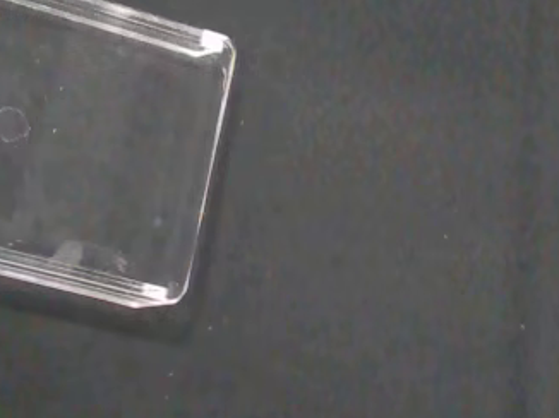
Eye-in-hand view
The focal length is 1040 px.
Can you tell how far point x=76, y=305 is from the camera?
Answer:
0.298 m
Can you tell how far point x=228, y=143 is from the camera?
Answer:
0.334 m
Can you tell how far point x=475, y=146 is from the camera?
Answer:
0.363 m
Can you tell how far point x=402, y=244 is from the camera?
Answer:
0.339 m
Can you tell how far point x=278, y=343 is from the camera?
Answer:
0.312 m
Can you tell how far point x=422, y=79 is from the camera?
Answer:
0.368 m
